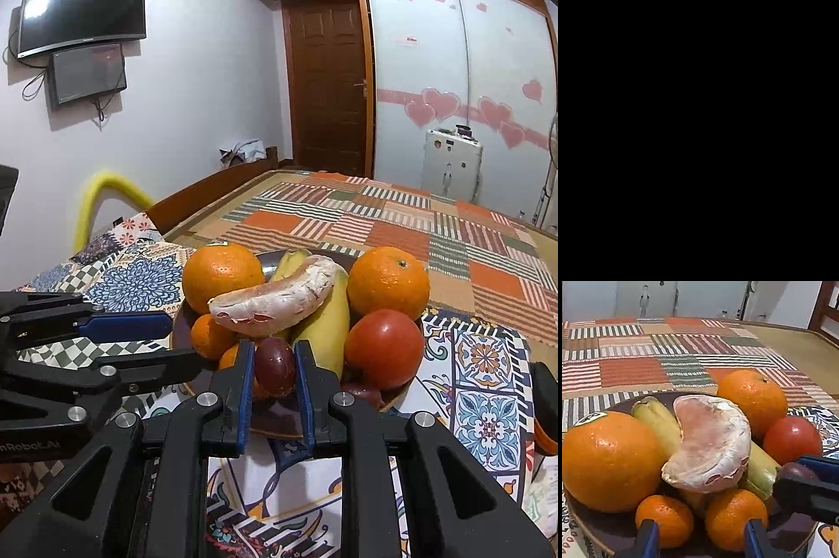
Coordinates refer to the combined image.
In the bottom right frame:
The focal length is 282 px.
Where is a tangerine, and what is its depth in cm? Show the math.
Location: (733, 518)
Opposite edges: (712, 543), (754, 494)
Span in the image = √((754 − 712)² + (543 − 494)²) = 65 px
Real span ≈ 3.6 cm
Distance from the camera = focal length × real span ÷ span in the image = 282 × 3.6 ÷ 65 = 15.6 cm
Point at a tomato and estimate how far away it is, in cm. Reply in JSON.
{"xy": [793, 440], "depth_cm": 19.4}
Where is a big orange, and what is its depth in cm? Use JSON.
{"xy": [610, 461], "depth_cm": 14.6}
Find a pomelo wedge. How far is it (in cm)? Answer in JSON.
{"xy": [711, 449], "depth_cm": 15.3}
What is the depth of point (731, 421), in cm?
17.3
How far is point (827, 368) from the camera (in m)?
1.060
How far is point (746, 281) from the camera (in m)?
1.947
